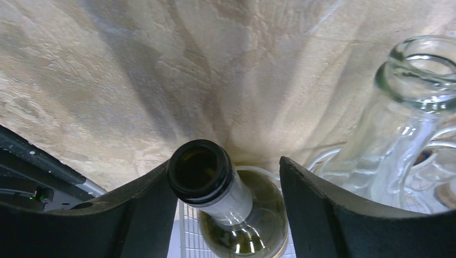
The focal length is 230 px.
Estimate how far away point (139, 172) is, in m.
0.202
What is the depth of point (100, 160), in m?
0.173
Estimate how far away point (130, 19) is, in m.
0.082
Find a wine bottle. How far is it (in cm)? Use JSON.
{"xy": [244, 237], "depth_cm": 16.4}
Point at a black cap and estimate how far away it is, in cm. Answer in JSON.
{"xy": [200, 165], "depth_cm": 10.9}
